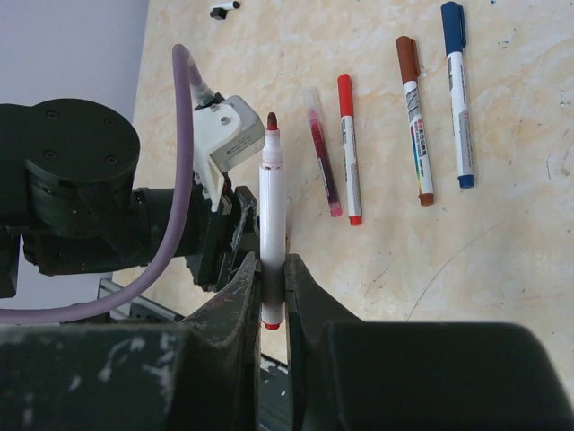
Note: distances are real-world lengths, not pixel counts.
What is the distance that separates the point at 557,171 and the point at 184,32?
609mm

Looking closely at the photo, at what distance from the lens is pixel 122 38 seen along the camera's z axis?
79.0 centimetres

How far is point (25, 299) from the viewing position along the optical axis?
2.234 ft

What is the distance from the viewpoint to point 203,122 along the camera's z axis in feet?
0.772

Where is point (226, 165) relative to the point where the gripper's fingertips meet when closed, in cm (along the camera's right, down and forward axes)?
(-3.9, -5.7, 9.7)

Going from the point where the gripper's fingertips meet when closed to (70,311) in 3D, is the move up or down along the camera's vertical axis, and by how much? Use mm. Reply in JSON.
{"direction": "down", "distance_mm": 29}

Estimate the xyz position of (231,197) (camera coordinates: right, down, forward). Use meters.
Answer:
(-0.042, -0.016, 0.270)

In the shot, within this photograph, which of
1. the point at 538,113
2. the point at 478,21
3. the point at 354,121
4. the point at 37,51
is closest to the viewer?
the point at 538,113

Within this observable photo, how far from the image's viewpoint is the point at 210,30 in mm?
545

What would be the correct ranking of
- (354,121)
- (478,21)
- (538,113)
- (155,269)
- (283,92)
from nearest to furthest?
(155,269), (538,113), (478,21), (354,121), (283,92)

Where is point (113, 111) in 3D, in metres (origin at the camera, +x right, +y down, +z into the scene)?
(-0.099, -0.061, 0.199)

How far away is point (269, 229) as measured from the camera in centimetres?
12.4

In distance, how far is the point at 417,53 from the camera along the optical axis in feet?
0.924

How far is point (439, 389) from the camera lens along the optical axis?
0.031m

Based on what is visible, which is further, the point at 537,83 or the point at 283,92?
the point at 283,92

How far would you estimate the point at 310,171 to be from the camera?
352mm

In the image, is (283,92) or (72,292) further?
(72,292)

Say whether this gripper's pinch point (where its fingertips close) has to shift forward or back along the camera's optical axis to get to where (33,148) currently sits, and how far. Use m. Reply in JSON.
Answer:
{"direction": "forward", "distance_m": 0.020}

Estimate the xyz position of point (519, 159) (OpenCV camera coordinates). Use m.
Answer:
(0.148, -0.037, 0.221)

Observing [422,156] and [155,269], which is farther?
[422,156]

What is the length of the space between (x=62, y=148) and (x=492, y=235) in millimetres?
257

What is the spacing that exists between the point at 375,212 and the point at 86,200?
0.690ft

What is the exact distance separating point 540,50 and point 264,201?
220mm

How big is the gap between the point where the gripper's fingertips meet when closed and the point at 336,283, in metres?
0.175

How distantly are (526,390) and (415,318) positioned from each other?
24.6 centimetres

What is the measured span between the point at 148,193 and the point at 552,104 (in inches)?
10.84

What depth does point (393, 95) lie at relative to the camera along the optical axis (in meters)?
0.294
